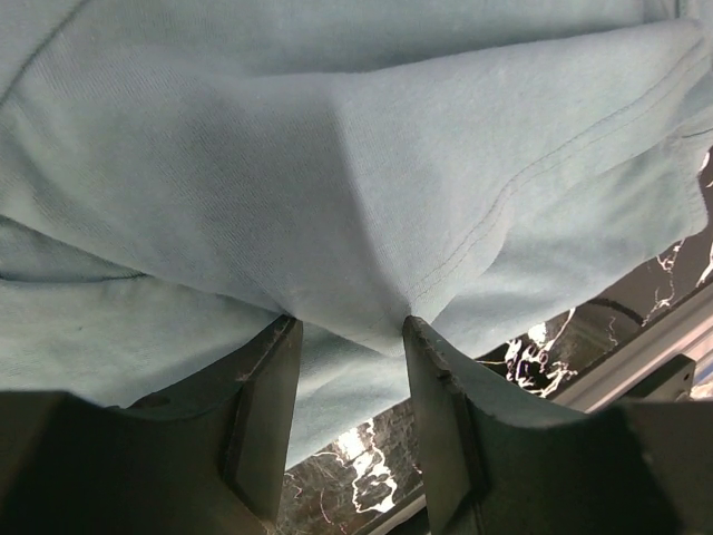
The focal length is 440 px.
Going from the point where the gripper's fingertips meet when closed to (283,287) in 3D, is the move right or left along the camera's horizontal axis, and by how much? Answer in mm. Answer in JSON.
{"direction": "left", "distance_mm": 20}

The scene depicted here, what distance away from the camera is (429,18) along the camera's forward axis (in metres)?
0.122

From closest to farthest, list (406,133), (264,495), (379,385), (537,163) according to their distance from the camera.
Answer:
(264,495) < (406,133) < (537,163) < (379,385)

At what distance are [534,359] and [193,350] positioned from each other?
17.6cm

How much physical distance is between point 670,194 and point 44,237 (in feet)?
0.786

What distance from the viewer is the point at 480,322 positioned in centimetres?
17.5

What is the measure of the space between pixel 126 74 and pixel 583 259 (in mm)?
184

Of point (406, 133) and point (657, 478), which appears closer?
point (657, 478)

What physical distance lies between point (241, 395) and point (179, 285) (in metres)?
0.058

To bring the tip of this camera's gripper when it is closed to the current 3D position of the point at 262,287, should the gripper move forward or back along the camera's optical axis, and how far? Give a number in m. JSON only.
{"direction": "back", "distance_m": 0.025}

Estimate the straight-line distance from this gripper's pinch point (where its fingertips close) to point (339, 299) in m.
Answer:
0.017

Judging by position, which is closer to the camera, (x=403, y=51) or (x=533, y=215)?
(x=403, y=51)

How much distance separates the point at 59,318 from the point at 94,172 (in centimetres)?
4.2

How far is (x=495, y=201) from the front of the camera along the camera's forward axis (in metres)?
0.149

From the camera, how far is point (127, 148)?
0.096 meters

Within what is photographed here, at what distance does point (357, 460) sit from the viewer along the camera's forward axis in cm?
20.0

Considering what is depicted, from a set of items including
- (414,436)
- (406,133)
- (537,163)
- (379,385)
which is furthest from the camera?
(414,436)

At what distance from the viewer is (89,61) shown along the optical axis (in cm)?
8.8

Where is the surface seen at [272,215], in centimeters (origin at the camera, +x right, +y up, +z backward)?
(-2.3, 1.5, -11.6)

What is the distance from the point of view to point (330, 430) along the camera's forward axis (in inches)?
6.58

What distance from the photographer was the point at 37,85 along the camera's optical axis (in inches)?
3.36

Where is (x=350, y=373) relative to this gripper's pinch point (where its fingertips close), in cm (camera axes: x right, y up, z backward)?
(-0.1, -1.9, -1.3)

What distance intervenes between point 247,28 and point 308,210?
4.6 cm

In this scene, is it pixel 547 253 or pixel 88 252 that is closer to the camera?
pixel 88 252

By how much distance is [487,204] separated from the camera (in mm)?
148

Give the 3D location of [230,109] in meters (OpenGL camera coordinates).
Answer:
(-0.030, 0.038, -0.102)

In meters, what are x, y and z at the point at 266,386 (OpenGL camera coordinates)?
(-0.021, -0.026, -0.099)
